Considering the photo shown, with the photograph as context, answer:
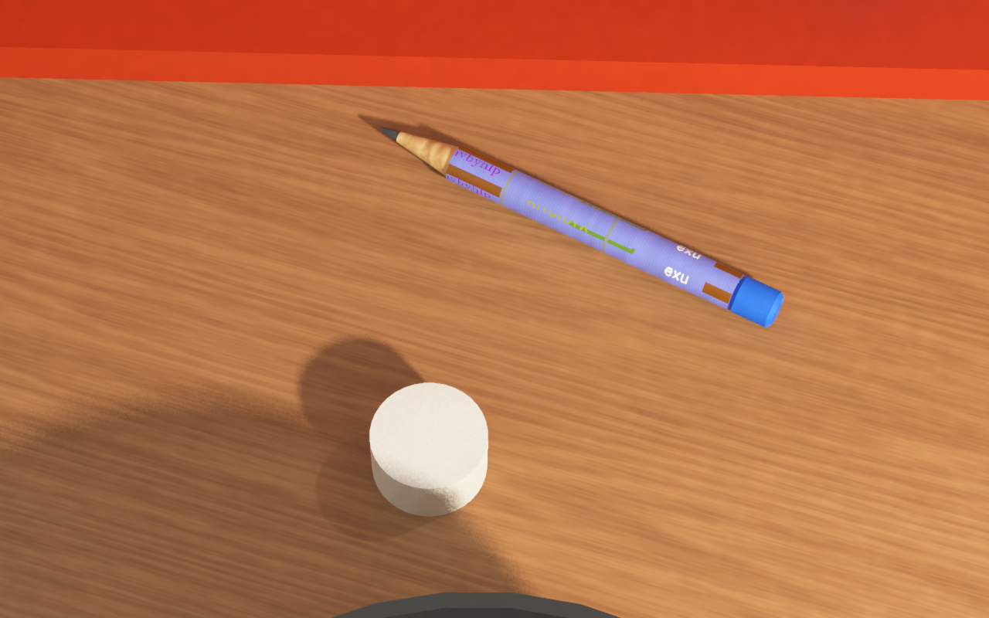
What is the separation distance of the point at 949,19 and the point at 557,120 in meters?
0.097

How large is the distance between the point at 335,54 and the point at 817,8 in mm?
116

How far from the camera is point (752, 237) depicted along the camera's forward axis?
0.461m

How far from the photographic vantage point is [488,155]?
0.471 metres

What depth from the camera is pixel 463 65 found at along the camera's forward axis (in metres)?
0.473

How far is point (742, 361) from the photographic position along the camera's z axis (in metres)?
0.444

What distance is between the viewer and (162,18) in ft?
1.560

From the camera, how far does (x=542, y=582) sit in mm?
417

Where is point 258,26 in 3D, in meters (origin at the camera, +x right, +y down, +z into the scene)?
(-0.056, -0.067, 0.475)

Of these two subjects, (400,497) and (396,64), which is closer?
(400,497)

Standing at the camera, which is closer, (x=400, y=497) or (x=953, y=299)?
(x=400, y=497)

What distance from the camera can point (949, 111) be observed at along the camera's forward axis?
1.574 ft

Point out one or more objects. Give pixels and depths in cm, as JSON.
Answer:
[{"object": "pen", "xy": [598, 229], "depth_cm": 45.2}]

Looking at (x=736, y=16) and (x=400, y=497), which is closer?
(x=400, y=497)

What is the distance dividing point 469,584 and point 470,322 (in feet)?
0.206

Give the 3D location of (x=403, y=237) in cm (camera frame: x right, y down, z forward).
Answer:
(-2.1, -1.6, 45.9)

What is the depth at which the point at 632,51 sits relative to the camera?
47.3cm
